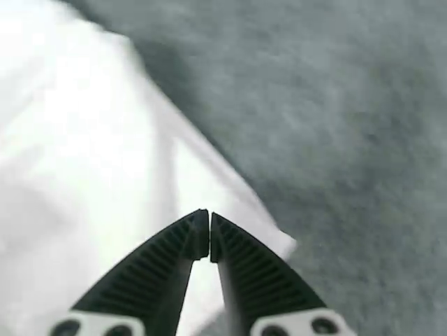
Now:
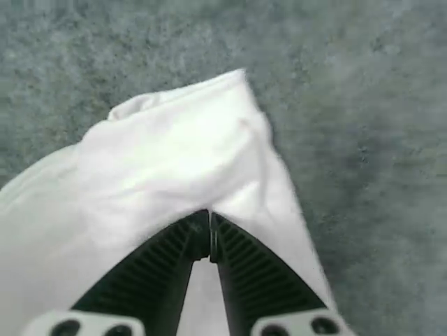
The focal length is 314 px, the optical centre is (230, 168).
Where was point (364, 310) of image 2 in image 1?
[270, 168]
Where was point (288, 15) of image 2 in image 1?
out of view
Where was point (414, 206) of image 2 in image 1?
[281, 53]
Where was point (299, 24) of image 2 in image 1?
out of view
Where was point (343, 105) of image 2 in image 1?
out of view
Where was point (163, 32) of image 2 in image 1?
out of view
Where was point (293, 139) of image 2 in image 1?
[132, 18]
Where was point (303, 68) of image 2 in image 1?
out of view
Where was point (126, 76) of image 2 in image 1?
out of view
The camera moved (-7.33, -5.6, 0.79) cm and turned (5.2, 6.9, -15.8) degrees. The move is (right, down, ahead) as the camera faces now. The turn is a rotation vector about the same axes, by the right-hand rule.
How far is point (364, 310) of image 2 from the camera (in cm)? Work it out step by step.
Match in image 1: (270, 168)
Lens distortion: small
Without the rotation = (270, 168) rotated by (-5.2, -6.9, 15.8) degrees = (227, 202)
Shift in x = 227 - 364 = -137 px
Pixels from centre = 227 - 230 = -3 px
Depth = (focal length * move right - pixels from centre * move ahead) / shift = (314 * (-7.33) - (-3) * 0.79) / (-137) = (-2301.62 - (-2.37)) / (-137) = -2299.25 / (-137) = 16.8 cm
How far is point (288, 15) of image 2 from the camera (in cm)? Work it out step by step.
Match in image 1: out of view, so can't triangulate
Depth by eye: about 12.8 cm
